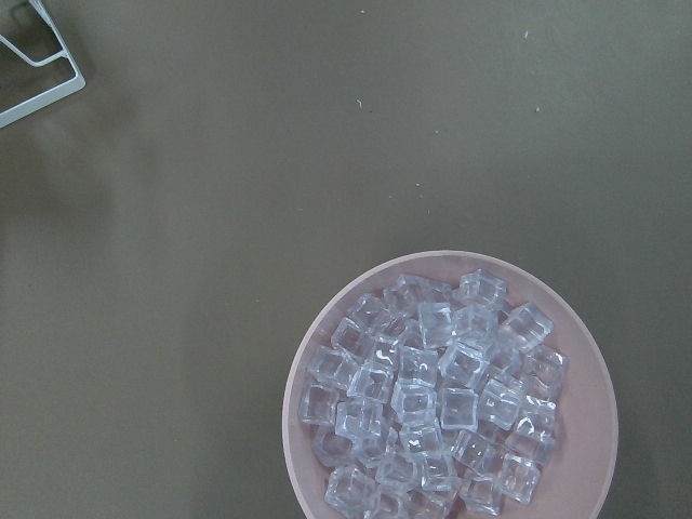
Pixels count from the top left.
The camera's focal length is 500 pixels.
farther one between the spot at pixel (274, 370) and the spot at pixel (650, 106) - The spot at pixel (650, 106)
the spot at pixel (360, 182) z distance from camera - 41.6 cm
the spot at pixel (63, 411) z-depth - 37.0 cm
